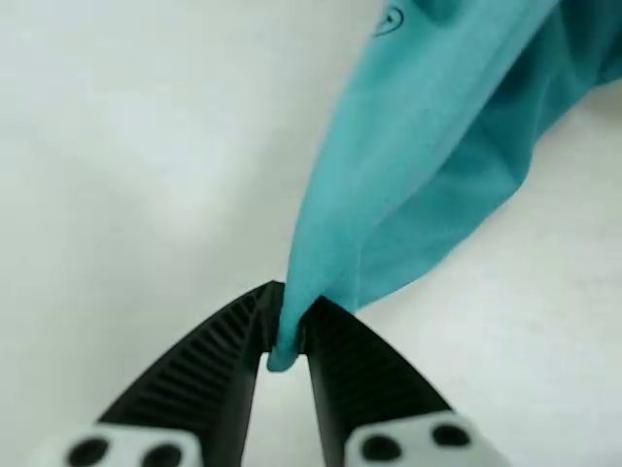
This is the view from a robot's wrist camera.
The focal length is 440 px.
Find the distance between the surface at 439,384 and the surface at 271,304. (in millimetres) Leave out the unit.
131
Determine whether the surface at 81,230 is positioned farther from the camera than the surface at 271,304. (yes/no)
Yes
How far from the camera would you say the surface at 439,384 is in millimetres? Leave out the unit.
216
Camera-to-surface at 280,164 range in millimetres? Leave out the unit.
192
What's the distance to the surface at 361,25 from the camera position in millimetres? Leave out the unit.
166
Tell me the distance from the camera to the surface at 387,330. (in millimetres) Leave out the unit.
211
